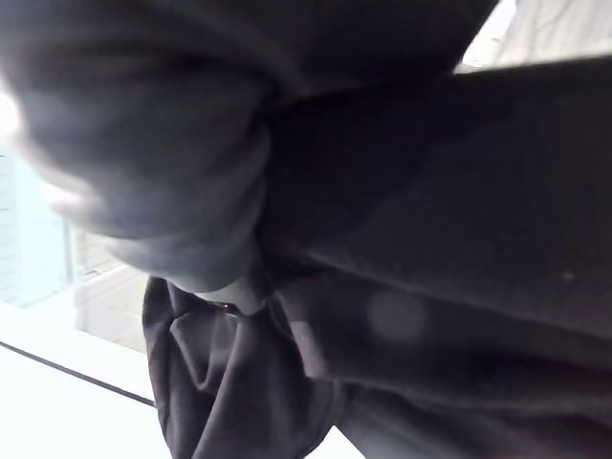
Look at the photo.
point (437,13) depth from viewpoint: 2in
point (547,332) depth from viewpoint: 3in
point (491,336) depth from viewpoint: 3in
